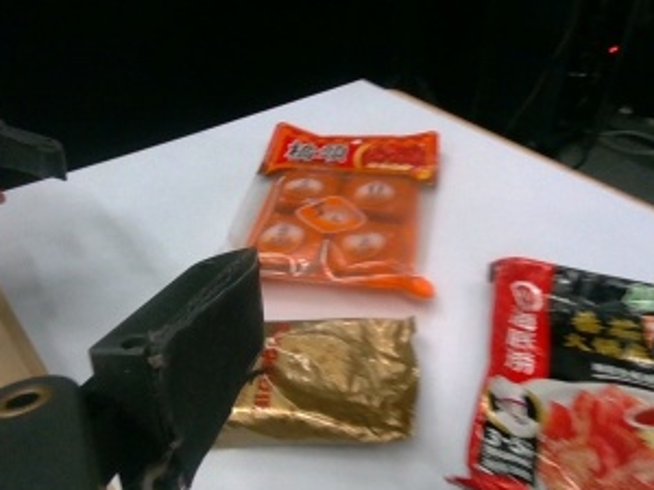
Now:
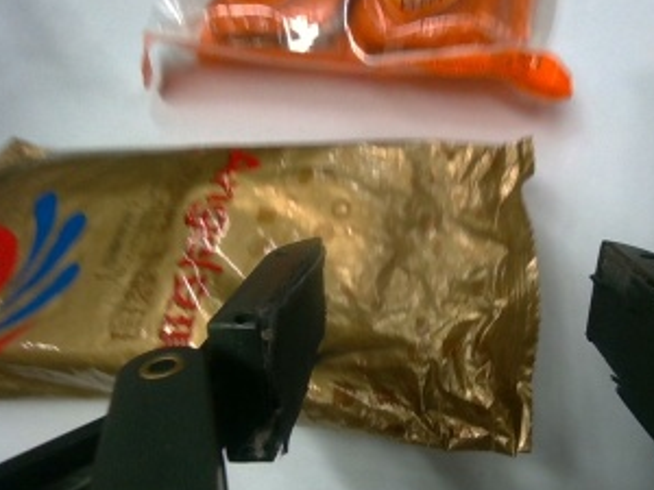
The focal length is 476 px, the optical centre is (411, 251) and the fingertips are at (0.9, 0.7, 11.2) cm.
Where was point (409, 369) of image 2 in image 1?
[364, 414]
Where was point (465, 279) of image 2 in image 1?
[387, 378]
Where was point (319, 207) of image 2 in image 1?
[320, 348]
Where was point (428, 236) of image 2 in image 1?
[369, 360]
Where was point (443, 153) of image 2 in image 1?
[376, 323]
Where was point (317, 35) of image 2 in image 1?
[307, 267]
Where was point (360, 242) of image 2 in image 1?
[339, 363]
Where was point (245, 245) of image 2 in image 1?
[287, 364]
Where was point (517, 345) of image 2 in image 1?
[408, 402]
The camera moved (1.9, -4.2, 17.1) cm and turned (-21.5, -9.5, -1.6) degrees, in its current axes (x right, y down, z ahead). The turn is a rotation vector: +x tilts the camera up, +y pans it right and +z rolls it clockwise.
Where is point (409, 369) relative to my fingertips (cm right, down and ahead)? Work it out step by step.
Match in image 1: (364, 414)
Lens distortion: small
Without the rotation = (364, 414) rotated by (21.5, 9.5, 1.6) degrees = (443, 229)
Shift in y = 229 - 369 = -140 px
Pixels from centre = 229 - 251 = -22 px
Depth = (focal length · move down - pixels from centre · move ahead) / shift = (476 · (-4.2) - (-22) · 17.1) / (-140) = (-1999.2 - (-376.2)) / (-140) = -1623 / (-140) = 11.6 cm
Right of the camera = (x - centre x) · depth / focal length = (409 - 411) · 11.6 / 476 = 0.0 cm
Down from the camera = (y - centre y) · depth / focal length = (369 - 251) · 11.6 / 476 = 2.9 cm
Offset = (right, down, depth) - fingertips = (0.0, 2.9, 11.6) - (0.9, 0.7, 11.2) = (-0.9, 2.2, 0.4) cm
Would the fingertips close on that exact spot? no
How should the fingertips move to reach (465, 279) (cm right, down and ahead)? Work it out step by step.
Match in image 1: (387, 378)
Lens distortion: small
Without the rotation = (387, 378) rotated by (21.5, 9.5, 1.6) degrees = (466, 196)
Shift in y = 196 - 279 = -83 px
Pixels from centre = 196 - 251 = -55 px
Depth = (focal length · move down - pixels from centre · move ahead) / shift = (476 · (-4.2) - (-55) · 17.1) / (-83) = (-1999.2 - (-940.5)) / (-83) = -1058.7 / (-83) = 12.8 cm
Right of the camera = (x - centre x) · depth / focal length = (465 - 411) · 12.8 / 476 = 1.5 cm
Down from the camera = (y - centre y) · depth / focal length = (279 - 251) · 12.8 / 476 = 0.8 cm
Offset = (right, down, depth) - fingertips = (1.5, 0.8, 12.8) - (0.9, 0.7, 11.2) = (0.6, 0.1, 1.6) cm
Would the fingertips close on that exact spot? maybe
